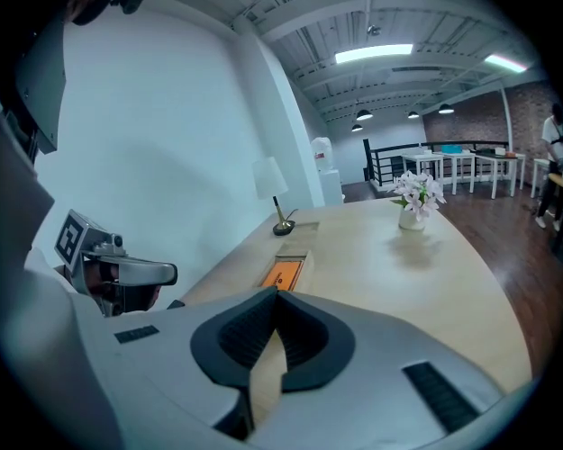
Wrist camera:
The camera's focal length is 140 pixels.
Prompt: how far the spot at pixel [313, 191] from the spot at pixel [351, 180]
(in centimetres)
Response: ~450.5 centimetres

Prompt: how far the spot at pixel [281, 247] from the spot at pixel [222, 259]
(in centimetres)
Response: ~37.9 centimetres

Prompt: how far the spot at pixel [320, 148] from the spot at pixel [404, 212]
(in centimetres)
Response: ~150.0 centimetres

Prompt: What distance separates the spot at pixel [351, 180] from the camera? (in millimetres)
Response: Depth: 4823 millimetres.

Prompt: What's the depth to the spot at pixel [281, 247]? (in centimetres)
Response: About 45.7 centimetres from the camera.

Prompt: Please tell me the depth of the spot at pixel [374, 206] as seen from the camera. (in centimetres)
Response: 65.2 centimetres.

